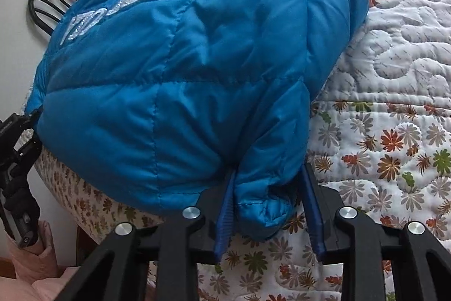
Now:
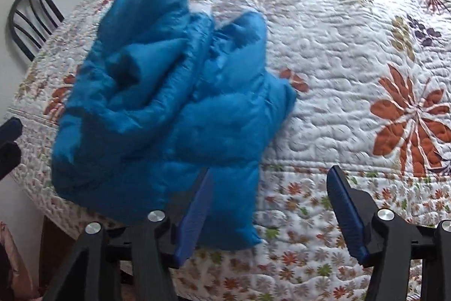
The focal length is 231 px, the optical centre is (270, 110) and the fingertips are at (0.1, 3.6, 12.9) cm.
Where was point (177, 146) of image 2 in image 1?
[171, 60]
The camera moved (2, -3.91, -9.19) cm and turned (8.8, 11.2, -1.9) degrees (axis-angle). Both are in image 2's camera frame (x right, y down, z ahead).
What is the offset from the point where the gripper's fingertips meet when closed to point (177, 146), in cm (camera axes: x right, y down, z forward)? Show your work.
Match in image 1: (171, 60)
Lens distortion: too large to triangulate
Estimated depth ≈ 17.1 cm
Right of the camera ≈ -7.3 cm
Down from the camera ≈ 2.9 cm
Offset = (right, down, depth) − fingertips = (-7.3, 2.9, 17.1) − (0.1, 3.6, 12.9) = (-7.4, -0.7, 4.2) cm
Is that point where the fingertips would close? no
